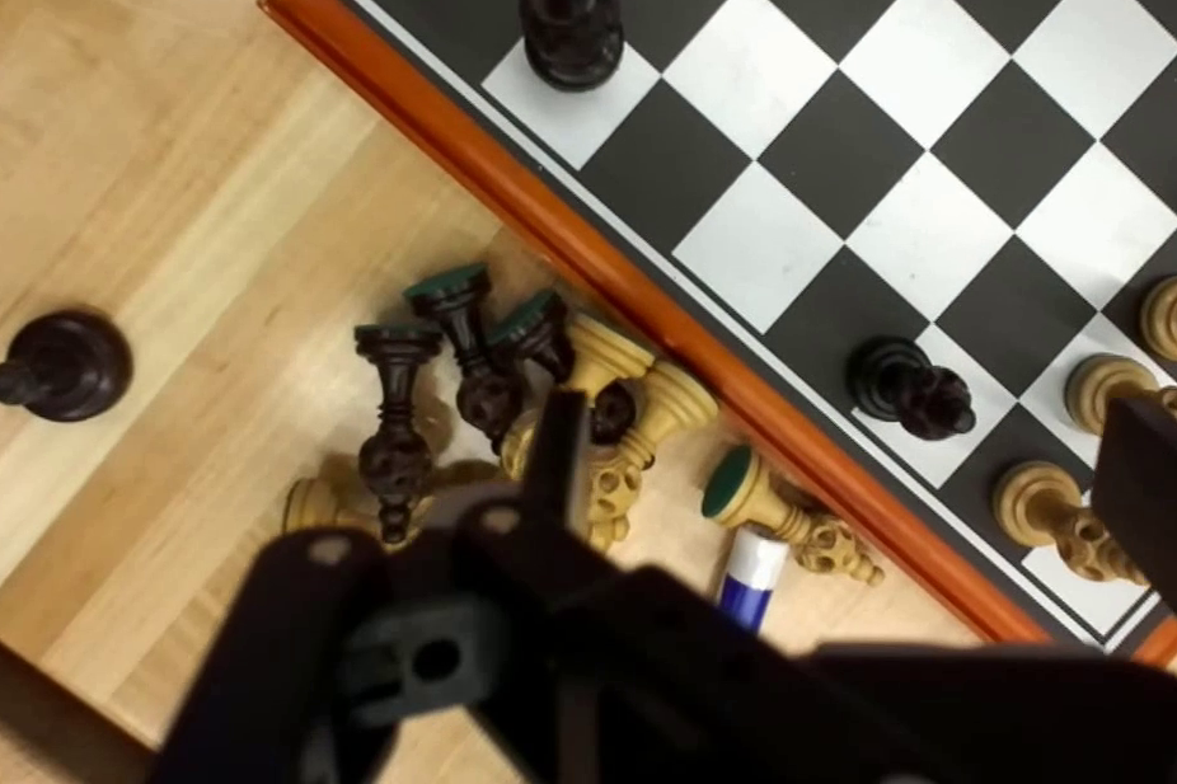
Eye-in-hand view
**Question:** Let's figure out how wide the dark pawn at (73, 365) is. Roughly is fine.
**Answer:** 37 millimetres

